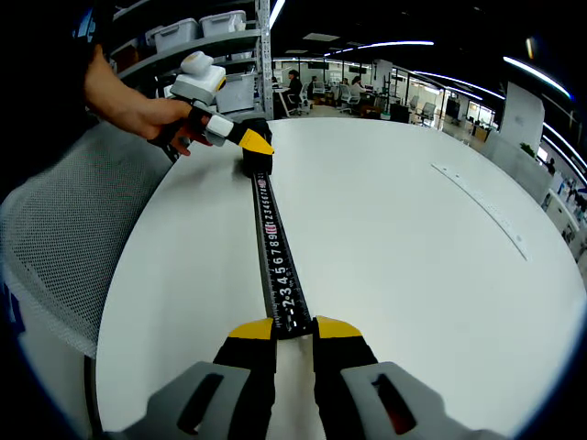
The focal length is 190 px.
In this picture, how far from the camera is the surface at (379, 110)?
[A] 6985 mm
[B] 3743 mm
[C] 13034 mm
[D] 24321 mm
[B]
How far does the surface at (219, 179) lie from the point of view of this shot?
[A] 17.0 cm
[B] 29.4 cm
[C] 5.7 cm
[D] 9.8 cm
[B]
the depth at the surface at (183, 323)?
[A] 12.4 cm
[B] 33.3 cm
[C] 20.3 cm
[A]
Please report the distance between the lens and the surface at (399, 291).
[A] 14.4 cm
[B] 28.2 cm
[A]
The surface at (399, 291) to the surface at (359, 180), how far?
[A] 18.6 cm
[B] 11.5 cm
[A]
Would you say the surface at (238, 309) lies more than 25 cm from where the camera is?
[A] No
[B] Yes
[A]
